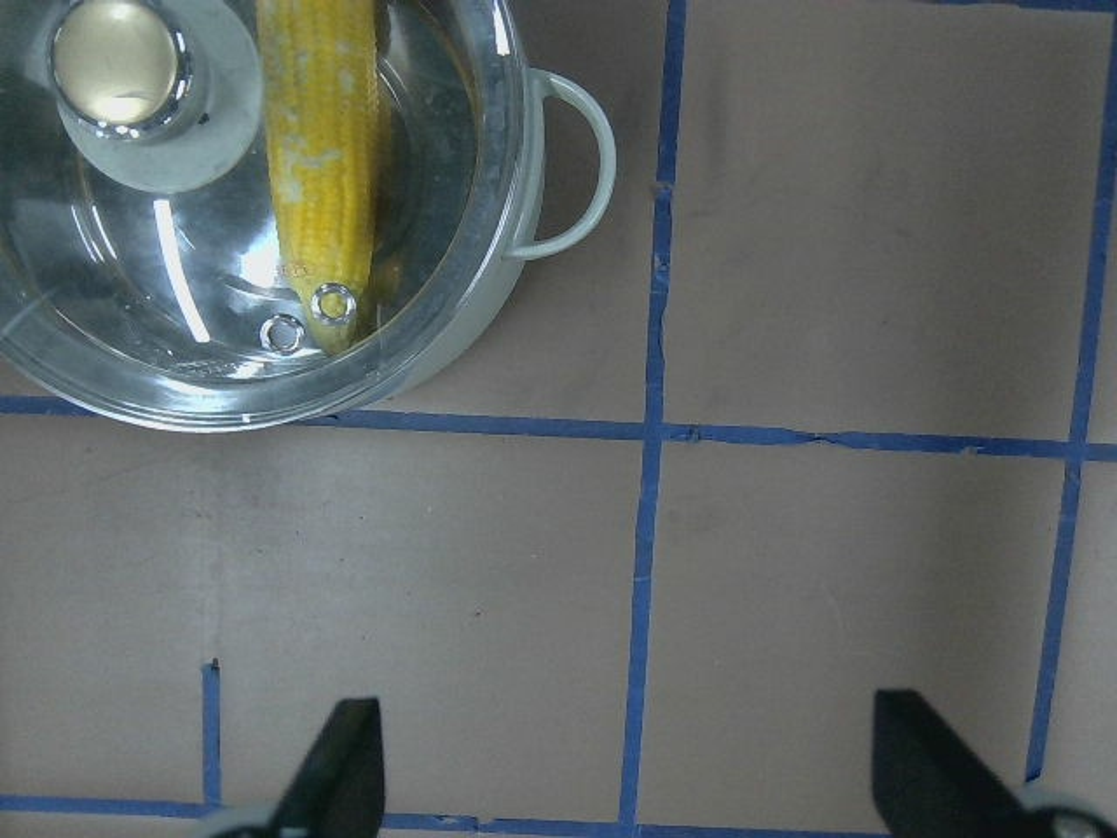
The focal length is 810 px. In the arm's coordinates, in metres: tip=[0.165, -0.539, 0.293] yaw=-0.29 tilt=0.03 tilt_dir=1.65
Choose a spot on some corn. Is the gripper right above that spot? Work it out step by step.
Corn: pixel (323, 121)
Going straight down, the gripper lands at: (592, 489)
Error right in the picture ≈ -0.114 m
Error up in the picture ≈ 0.176 m
Picture right, in the arm's axes = (cos(yaw), sin(yaw)) = (cos(-0.29), sin(-0.29)) = (0.958, -0.286)
Picture up, in the arm's axes = (-sin(yaw), cos(yaw)) = (0.286, 0.958)
Move = error right × picture right + error up × picture up = -0.114 × (0.958, -0.286) + 0.176 × (0.286, 0.958) = (-0.059, 0.201) m
Goal = tip + move = (0.165, -0.539) + (-0.059, 0.201) = (0.106, -0.338) m
Distance to move = √((-0.059)² + 0.201²) = 0.209 m
Lined up (within 0.02 m)? 0.209 ≥ 0.02, so no
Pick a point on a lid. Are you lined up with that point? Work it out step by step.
Lid: pixel (199, 236)
Going straight down, the gripper lands at: (592, 489)
Error right in the picture ≈ -0.181 m
Error up in the picture ≈ 0.133 m
Picture right, in the arm's axes = (cos(yaw), sin(yaw)) = (cos(-0.29), sin(-0.29)) = (0.958, -0.286)
Picture up, in the arm's axes = (-sin(yaw), cos(yaw)) = (0.286, 0.958)
Move = error right × picture right + error up × picture up = -0.181 × (0.958, -0.286) + 0.133 × (0.286, 0.958) = (-0.135, 0.179) m
Goal = tip + move = (0.165, -0.539) + (-0.135, 0.179) = (0.030, -0.360) m
Distance to move = √((-0.135)² + 0.179²) = 0.224 m
Lined up (within 0.02 m)? 0.224 ≥ 0.02, so no
